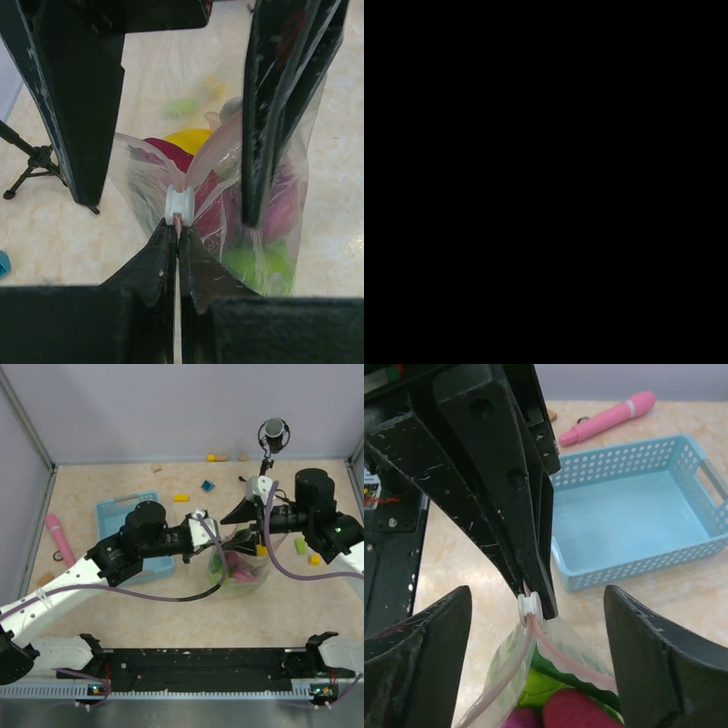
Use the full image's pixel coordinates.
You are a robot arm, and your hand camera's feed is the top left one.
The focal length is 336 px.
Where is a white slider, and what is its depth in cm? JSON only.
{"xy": [180, 204], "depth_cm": 12.4}
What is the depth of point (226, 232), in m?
0.165
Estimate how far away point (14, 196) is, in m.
0.593
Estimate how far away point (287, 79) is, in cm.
8.8
